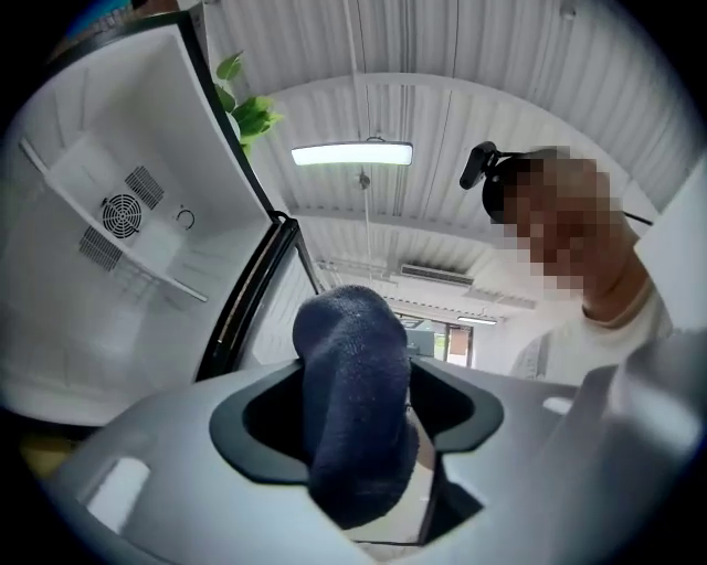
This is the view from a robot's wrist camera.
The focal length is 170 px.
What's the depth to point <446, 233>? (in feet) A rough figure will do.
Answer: 7
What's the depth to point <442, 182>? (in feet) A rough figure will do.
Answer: 6
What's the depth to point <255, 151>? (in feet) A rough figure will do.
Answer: 5
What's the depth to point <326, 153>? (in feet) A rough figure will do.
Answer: 4
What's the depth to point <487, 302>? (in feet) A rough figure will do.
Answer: 11
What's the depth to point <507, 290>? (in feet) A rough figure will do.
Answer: 10
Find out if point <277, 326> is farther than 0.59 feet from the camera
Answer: Yes.
